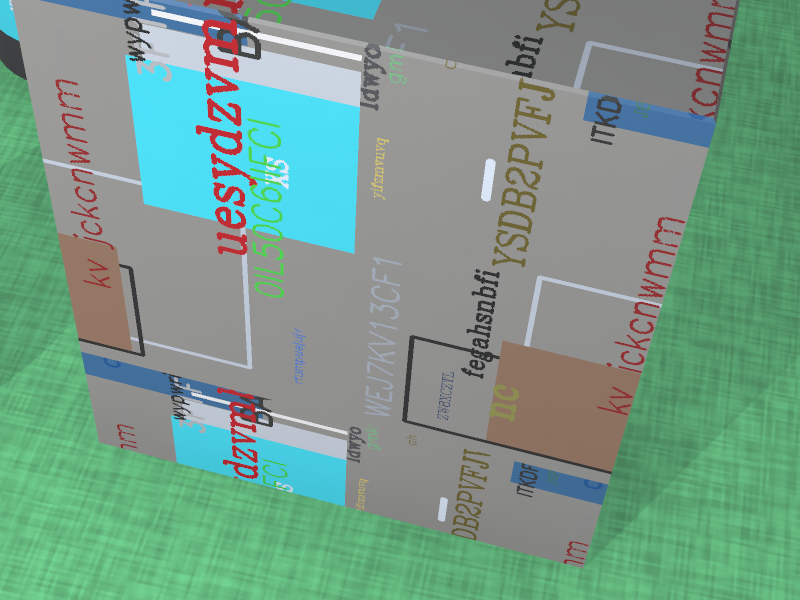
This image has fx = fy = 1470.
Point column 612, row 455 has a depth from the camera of 41.1 cm.
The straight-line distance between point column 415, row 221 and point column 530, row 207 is 3.0 cm.
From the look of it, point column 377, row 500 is 46.2 cm from the camera.
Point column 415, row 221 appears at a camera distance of 35.9 cm.
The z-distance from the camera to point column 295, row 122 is 34.4 cm.
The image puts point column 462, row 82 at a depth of 32.0 cm.
